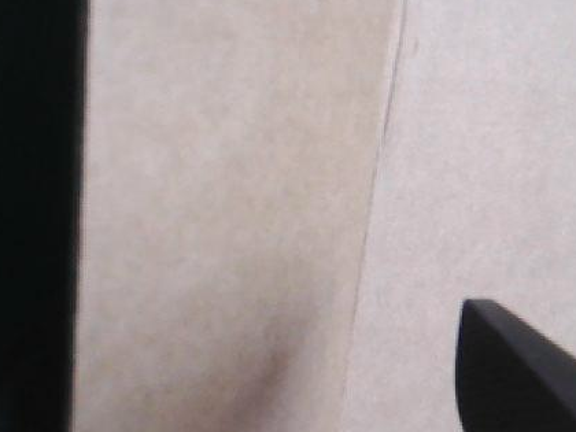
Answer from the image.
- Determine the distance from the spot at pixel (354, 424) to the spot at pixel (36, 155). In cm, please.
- 12 cm.
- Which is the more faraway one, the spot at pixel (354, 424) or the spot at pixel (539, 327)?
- The spot at pixel (539, 327).
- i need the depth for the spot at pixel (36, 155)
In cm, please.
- 11 cm.
